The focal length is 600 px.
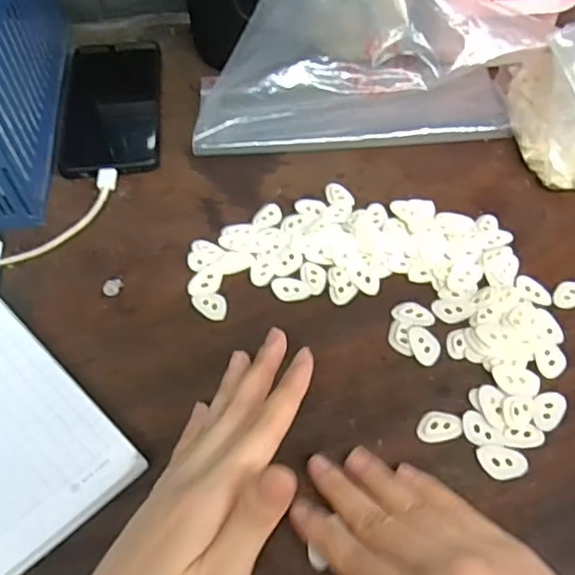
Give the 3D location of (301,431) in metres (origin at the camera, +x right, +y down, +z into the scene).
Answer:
(0.008, 0.082, 0.343)

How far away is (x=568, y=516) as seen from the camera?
1.007 ft

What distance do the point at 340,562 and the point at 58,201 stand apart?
327 mm

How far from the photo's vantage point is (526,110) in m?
0.461

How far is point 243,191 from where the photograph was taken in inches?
17.99

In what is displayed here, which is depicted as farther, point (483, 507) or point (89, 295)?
point (89, 295)

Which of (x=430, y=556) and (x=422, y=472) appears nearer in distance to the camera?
(x=430, y=556)

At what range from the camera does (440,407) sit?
1.142 ft

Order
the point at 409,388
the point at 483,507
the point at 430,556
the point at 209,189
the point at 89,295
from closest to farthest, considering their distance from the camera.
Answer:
the point at 430,556 < the point at 483,507 < the point at 409,388 < the point at 89,295 < the point at 209,189

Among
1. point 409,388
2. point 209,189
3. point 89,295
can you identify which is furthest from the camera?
point 209,189

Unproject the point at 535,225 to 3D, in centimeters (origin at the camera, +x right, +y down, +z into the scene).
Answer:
(17.6, -4.4, 42.1)

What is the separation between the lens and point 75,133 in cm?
66.5

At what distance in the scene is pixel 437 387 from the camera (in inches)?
13.99

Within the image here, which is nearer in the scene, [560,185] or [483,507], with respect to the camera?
[483,507]

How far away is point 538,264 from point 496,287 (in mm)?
38

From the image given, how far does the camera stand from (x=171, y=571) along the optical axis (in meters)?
0.235

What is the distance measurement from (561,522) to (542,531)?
0.011 meters

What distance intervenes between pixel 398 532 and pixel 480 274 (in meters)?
0.185

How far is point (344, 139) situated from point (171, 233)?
6.12 inches

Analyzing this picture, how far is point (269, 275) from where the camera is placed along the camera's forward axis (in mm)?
409

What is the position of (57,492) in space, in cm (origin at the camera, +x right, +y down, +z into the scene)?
(-11.4, 10.2, 30.5)

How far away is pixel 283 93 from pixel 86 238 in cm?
19.3

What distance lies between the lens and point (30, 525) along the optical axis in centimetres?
29.6
